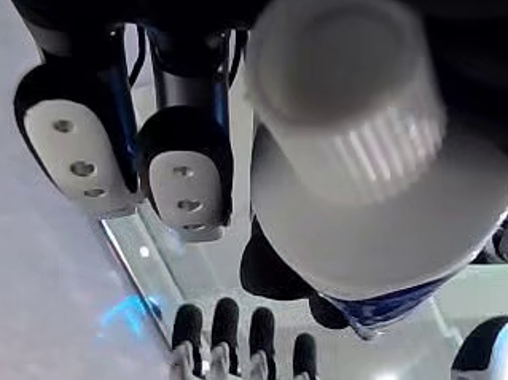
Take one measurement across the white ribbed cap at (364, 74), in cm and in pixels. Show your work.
Actual size ≈ 2.3 cm
Endpoints: (274, 135), (424, 35)
Size in the image = √((424 − 274)² + (135 − 35)²) = 180 px
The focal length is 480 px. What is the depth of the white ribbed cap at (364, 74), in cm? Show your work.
Distance from the camera = focal length × actual size / size in the image = 480 × 2.3 / 180 = 6.1 cm
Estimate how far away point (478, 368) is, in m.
0.143
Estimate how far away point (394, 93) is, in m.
0.059
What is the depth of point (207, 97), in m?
0.104
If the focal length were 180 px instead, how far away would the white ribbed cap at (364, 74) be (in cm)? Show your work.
Distance from the camera = focal length × actual size / size in the image = 180 × 2.3 / 180 = 2.3 cm
